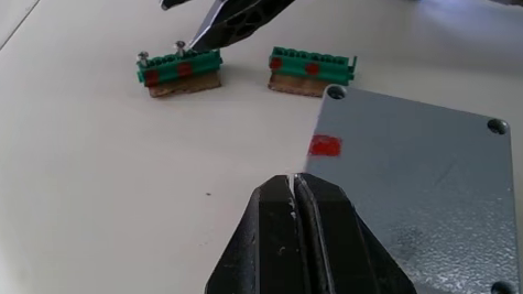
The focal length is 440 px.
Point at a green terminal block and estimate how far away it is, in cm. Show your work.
Position in the image: (331, 68)
Edge pixels: (269, 60), (353, 72)
Apparent span = √((353 - 269)² + (72 - 60)²) = 85 px
Physical span ≈ 5.0 cm
Depth = focal length × physical span / apparent span = 440 × 5.0 / 85 = 25.9 cm
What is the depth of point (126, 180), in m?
0.226
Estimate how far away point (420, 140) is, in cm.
16.7
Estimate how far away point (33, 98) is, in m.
0.263
